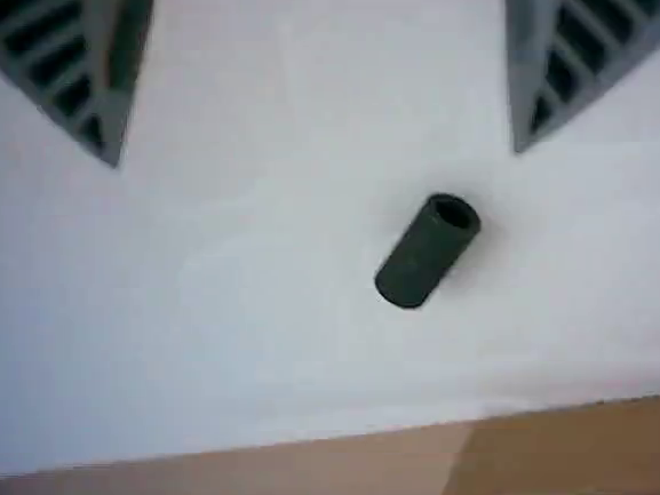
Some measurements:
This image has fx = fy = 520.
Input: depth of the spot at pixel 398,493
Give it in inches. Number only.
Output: 9.9
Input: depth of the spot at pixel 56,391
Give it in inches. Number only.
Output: 9.0
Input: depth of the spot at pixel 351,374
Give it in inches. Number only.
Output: 9.9
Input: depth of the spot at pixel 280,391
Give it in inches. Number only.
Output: 9.9
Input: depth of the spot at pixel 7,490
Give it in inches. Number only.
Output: 8.2
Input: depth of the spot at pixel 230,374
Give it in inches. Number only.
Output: 9.8
